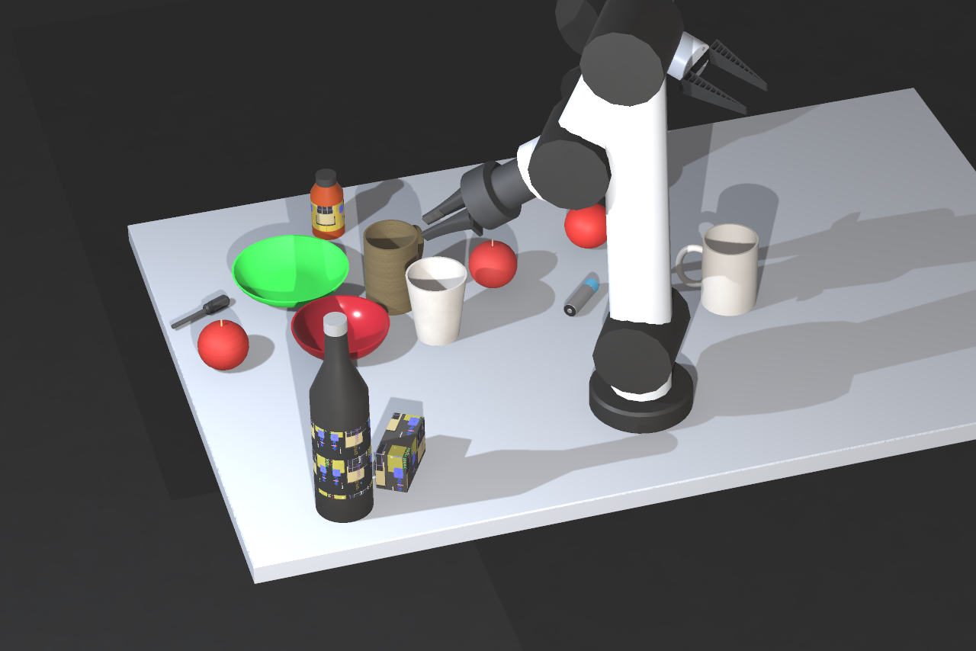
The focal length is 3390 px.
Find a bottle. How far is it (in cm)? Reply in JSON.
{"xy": [327, 206], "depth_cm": 487.6}
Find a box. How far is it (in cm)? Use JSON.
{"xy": [399, 452], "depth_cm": 441.6}
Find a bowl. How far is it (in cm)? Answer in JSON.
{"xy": [360, 322], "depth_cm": 472.8}
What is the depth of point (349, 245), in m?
4.899
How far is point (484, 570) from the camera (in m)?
5.544
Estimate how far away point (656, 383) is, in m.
4.487
